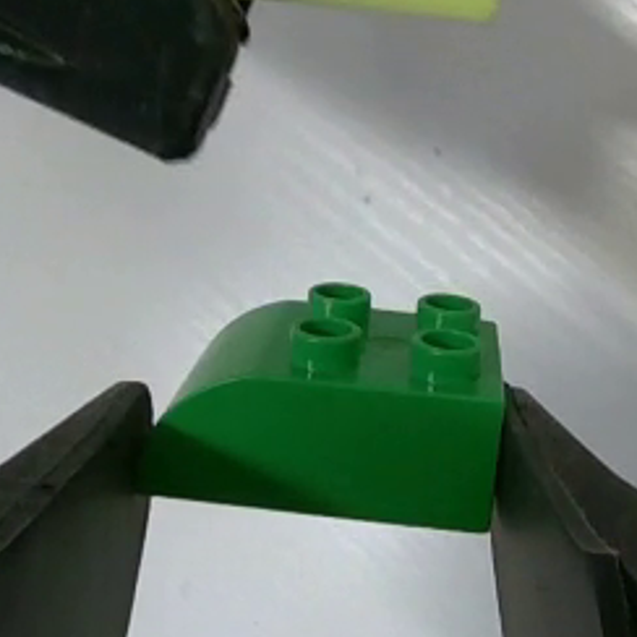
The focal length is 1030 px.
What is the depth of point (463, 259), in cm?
23.0
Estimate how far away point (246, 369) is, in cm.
13.4
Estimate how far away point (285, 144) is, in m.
0.244
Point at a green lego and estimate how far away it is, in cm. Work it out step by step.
Location: (338, 405)
Edges: (187, 381), (501, 418)
Span in the image = sqrt((501 - 187)**2 + (418 - 381)**2) = 316 px
True span ~ 4.1 cm
Distance = focal length * true span / span in the image = 1030 * 4.1 / 316 = 13.4 cm
